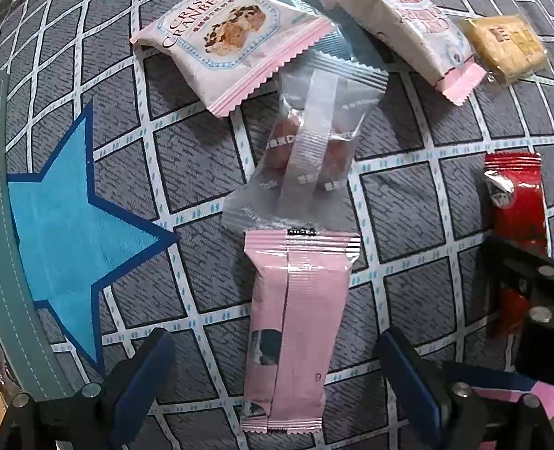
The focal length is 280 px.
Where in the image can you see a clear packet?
(312, 151)

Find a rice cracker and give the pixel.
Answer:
(505, 44)

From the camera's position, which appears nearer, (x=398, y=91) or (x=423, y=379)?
(x=423, y=379)

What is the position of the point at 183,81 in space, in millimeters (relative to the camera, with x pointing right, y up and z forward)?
(-42, 67, 111)

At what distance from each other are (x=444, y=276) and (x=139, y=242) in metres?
0.140

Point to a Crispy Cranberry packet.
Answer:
[226,36]

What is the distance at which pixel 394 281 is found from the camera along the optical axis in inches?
4.45

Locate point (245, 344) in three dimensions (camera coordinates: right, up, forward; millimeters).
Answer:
(-14, -51, 113)

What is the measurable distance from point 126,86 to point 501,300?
0.726ft

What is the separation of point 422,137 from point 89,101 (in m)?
0.162

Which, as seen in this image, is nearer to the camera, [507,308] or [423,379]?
[423,379]

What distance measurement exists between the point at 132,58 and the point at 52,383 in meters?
0.196

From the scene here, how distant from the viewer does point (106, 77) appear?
0.110 meters

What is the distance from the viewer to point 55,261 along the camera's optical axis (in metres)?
0.112

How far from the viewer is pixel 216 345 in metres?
0.112

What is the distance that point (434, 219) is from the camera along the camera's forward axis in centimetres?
11.2

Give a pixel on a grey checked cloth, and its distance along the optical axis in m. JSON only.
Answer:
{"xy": [409, 200], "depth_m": 0.111}

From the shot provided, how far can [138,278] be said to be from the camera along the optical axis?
112mm

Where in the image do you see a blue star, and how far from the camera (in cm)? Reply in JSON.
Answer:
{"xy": [70, 242], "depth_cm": 11.2}

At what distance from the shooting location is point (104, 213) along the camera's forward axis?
0.112m

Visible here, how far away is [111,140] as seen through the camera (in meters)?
0.111

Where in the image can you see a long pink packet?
(297,333)
